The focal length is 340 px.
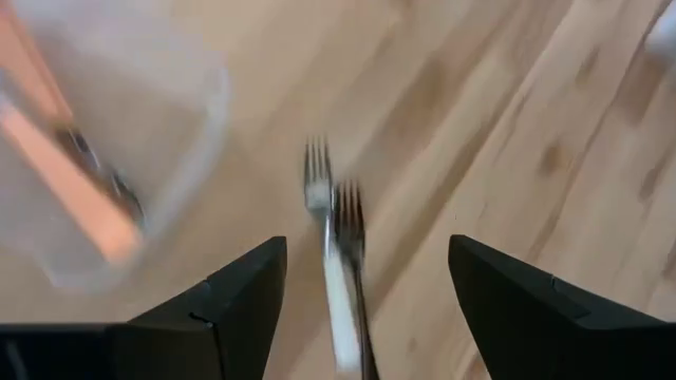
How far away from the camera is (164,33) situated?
0.268 metres

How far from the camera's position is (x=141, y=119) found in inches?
9.93

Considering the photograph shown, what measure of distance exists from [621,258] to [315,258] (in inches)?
11.86

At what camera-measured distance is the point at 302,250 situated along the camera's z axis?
0.266 metres

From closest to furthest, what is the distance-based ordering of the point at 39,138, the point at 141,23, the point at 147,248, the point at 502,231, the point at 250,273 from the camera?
the point at 250,273, the point at 39,138, the point at 147,248, the point at 141,23, the point at 502,231

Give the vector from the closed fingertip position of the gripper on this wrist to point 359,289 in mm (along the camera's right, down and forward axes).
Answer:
(5, 58, 161)

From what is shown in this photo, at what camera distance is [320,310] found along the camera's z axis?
0.860 ft

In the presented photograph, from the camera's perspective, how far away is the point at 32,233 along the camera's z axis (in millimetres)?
222

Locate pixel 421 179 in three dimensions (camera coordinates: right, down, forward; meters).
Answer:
(0.071, -0.011, 0.297)

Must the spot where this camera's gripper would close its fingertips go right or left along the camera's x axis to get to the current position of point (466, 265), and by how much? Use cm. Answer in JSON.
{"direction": "right", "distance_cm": 2.4}

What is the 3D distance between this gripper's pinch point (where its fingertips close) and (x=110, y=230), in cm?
17.0

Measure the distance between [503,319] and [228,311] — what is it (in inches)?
2.37

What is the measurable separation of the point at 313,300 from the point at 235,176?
11.2cm

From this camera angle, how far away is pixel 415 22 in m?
0.321

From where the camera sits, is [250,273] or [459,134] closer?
[250,273]

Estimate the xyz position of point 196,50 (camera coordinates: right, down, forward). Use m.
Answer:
(-0.114, -0.114, 0.271)

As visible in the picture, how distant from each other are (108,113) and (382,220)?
22.2 centimetres

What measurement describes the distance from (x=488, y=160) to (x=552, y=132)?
0.082 m

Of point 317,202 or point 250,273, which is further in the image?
point 317,202

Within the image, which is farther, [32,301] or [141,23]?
[141,23]

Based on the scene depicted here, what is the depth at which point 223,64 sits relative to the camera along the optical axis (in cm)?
27.4

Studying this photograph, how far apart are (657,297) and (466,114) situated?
10.36 inches

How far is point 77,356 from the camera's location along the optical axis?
0.115 ft

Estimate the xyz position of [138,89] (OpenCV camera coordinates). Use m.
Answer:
(-0.152, -0.078, 0.256)

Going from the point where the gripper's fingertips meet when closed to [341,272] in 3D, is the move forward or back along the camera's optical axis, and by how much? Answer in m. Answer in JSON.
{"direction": "forward", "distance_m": 0.159}

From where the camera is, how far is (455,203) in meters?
0.301

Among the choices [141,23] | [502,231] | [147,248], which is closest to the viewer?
[147,248]
